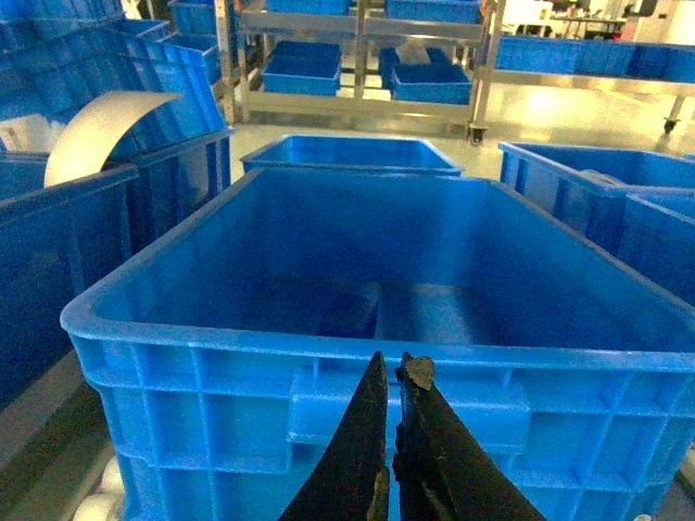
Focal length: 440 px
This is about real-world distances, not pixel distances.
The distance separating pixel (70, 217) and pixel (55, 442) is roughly 215 mm.
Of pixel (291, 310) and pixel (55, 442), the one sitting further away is pixel (291, 310).
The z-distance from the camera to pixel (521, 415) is 186 mm.
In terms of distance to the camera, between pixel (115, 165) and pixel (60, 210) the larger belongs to pixel (115, 165).
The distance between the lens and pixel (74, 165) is 494 mm.
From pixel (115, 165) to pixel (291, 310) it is 277 mm.
